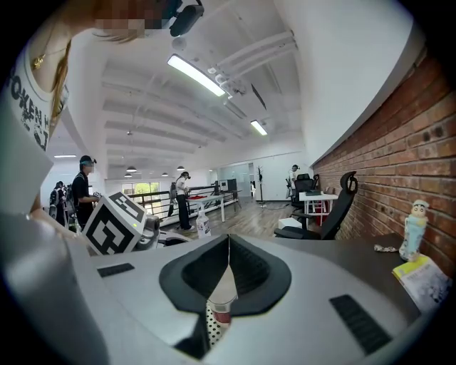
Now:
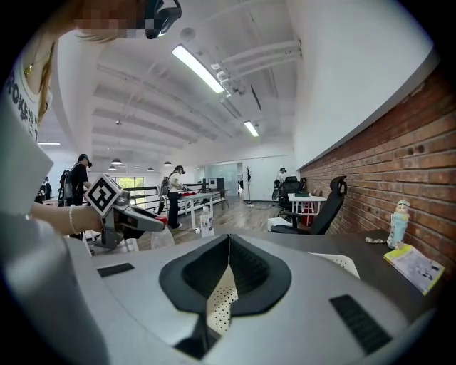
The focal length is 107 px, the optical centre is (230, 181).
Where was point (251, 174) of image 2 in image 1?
[262, 173]
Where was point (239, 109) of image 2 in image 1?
[243, 109]
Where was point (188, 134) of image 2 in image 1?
[198, 138]
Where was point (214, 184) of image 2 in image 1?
[226, 186]
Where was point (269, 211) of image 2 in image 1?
[282, 211]
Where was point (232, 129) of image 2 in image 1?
[240, 130]
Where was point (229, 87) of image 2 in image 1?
[229, 89]
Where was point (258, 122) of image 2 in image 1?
[265, 120]
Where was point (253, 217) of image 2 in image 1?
[265, 218]
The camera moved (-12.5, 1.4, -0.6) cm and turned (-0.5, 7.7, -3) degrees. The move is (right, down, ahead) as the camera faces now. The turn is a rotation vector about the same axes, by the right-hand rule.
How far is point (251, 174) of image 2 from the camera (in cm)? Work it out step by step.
In image 1: (262, 173)
Lens distortion: small
Corrected for the turn = (262, 173) rotated by (0.5, -7.7, 3) degrees = (247, 174)
Shift in x = 247 − 251 = -4 px, too small to triangulate
Depth ≈ 519.4 cm
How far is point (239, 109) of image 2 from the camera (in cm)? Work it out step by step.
In image 1: (243, 109)
Lens distortion: too large to triangulate
Depth ≈ 232.8 cm
